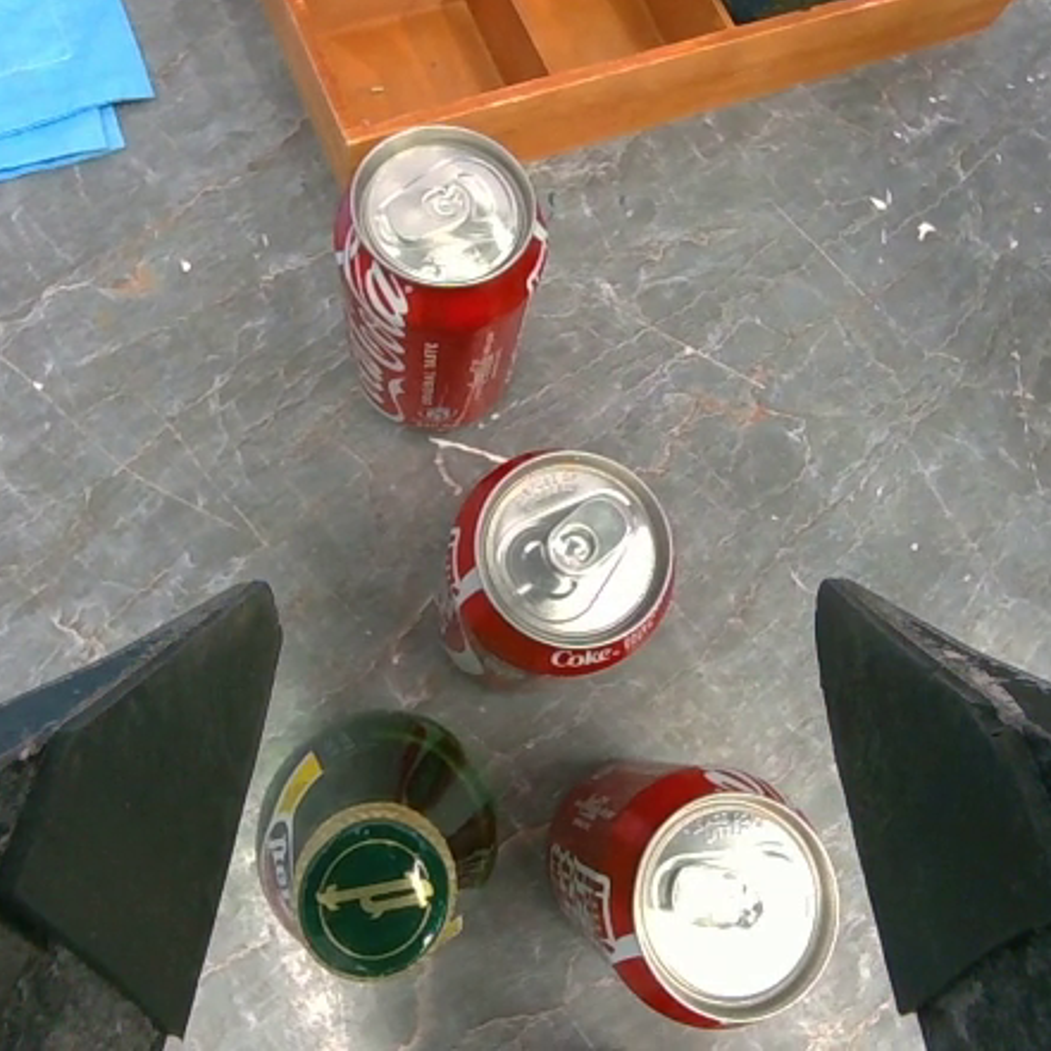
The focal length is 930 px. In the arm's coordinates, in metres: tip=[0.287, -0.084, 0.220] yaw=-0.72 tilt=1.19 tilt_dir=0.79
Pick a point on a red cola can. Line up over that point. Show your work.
Red cola can: pixel (558, 551)
Going straight down, the gripper lands at: (464, 698)
Gap right in the picture ≈ 0.017 m
Gap up in the picture ≈ 0.029 m
Picture right, in the arm's axes = (cos(yaw), sin(yaw)) = (cos(-0.72), sin(-0.72)) = (0.752, -0.659)
Picture up, in the arm's axes = (-sin(yaw), cos(yaw)) = (0.659, 0.752)
Move = gap right * picture right + gap up * picture up = 0.017 * (0.752, -0.659) + 0.029 * (0.659, 0.752) = (0.032, 0.011) m
Goal = tip + move = (0.287, -0.084) + (0.032, 0.011) = (0.319, -0.073) m
Length of the move = sqrt(0.032^2 + 0.011^2) = 0.034 m
Lined up before moving (within 0.02 m)? 0.034 >= 0.02, so no
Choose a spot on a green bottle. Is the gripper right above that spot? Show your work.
Green bottle: pixel (380, 823)
Going straight down, the gripper lands at: (464, 698)
Gap right in the picture ≈ -0.024 m
Gap up in the picture ≈ -0.035 m
Picture right, in the arm's axes = (cos(yaw), sin(yaw)) = (cos(-0.72), sin(-0.72)) = (0.752, -0.659)
Picture up, in the arm's axes = (-sin(yaw), cos(yaw)) = (0.659, 0.752)
Move = gap right * picture right + gap up * picture up = -0.024 * (0.752, -0.659) + (-0.035) * (0.659, 0.752) = (-0.041, -0.011) m
Goal = tip + move = (0.287, -0.084) + (-0.041, -0.011) = (0.246, -0.095) m
Length of the move = sqrt((-0.041)^2 + (-0.011)^2) = 0.042 m
Lined up (within 0.02 m)? 0.042 >= 0.02, so no
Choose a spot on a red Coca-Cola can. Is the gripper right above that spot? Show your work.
Red Coca-Cola can: pixel (437, 227)
Going straight down, the gripper lands at: (464, 698)
Gap right in the picture ≈ -0.017 m
Gap up in the picture ≈ 0.123 m
Picture right, in the arm's axes = (cos(yaw), sin(yaw)) = (cos(-0.72), sin(-0.72)) = (0.752, -0.659)
Picture up, in the arm's axes = (-sin(yaw), cos(yaw)) = (0.659, 0.752)
Move = gap right * picture right + gap up * picture up = -0.017 * (0.752, -0.659) + 0.123 * (0.659, 0.752) = (0.068, 0.104) m
Goal = tip + move = (0.287, -0.084) + (0.068, 0.104) = (0.355, 0.020) m
Length of the move = sqrt(0.068^2 + 0.104^2) = 0.124 m
Lined up (within 0.02 m)? 0.124 >= 0.02, so no
